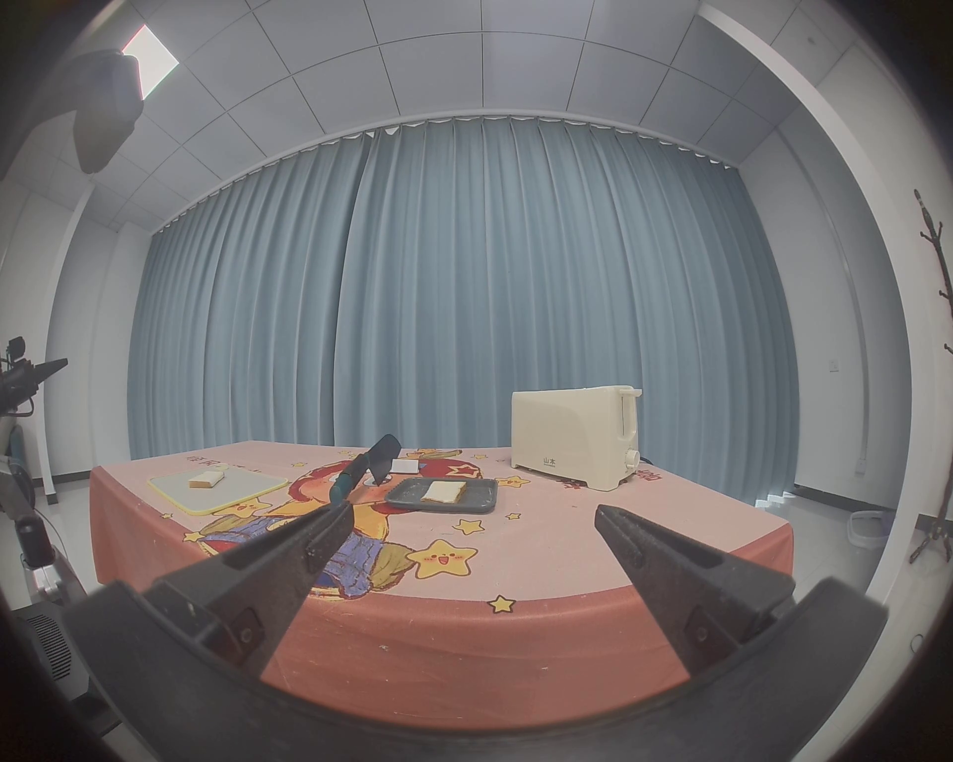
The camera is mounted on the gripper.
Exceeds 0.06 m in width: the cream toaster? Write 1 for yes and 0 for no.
1
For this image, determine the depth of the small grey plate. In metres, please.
~0.345 m
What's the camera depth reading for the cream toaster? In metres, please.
~0.388 m
